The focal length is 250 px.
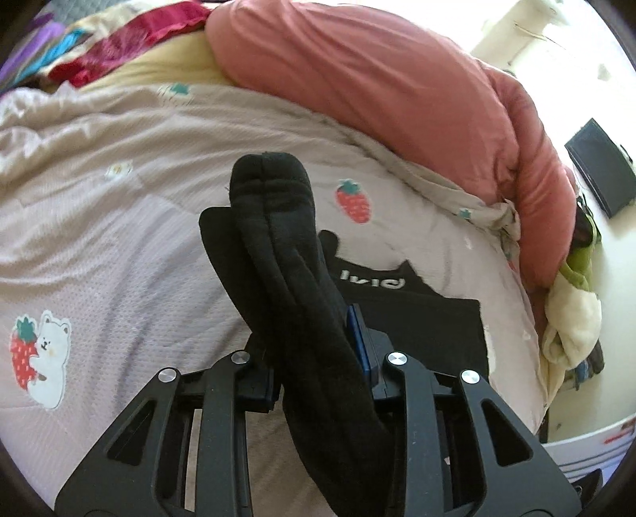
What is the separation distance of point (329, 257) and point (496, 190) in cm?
50.0

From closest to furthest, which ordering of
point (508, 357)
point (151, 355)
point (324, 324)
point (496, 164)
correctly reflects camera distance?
point (324, 324) → point (151, 355) → point (508, 357) → point (496, 164)

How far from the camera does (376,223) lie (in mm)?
337

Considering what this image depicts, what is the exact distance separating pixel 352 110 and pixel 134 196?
343mm

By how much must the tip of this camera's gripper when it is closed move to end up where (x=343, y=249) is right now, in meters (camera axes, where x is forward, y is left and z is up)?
(0.158, -0.030, 0.039)

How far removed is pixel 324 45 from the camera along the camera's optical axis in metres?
0.28

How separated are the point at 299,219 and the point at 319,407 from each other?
0.07 metres

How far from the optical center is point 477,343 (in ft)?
0.94

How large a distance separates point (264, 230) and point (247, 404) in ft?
0.21

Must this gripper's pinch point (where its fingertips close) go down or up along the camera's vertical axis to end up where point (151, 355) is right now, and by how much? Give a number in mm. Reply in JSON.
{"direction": "down", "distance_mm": 46}

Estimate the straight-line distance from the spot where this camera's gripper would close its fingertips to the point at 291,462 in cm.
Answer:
14.9

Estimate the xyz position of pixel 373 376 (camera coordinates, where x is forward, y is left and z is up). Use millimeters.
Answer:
(74, -19, -41)

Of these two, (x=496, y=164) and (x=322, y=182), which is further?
(x=496, y=164)

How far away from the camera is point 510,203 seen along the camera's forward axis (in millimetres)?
451

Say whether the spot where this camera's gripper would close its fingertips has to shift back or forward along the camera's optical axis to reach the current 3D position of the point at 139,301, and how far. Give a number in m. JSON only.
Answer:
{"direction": "forward", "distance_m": 0.032}

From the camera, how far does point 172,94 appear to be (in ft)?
0.85

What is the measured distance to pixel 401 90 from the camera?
0.31 meters

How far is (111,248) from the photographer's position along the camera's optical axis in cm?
16.9

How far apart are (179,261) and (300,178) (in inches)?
6.16

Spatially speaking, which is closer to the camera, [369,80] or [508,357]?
[369,80]

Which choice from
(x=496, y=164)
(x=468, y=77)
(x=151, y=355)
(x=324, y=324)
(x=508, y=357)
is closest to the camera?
(x=324, y=324)

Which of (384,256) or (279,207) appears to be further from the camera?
(384,256)

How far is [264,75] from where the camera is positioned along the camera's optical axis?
1.069ft

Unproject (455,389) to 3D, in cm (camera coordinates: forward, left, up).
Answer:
(6.3, -4.6, -4.6)

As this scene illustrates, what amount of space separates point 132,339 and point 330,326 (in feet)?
0.55

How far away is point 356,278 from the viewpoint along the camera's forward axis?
0.27 m

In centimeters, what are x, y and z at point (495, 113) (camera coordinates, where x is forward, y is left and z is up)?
(31.8, -34.0, 26.8)
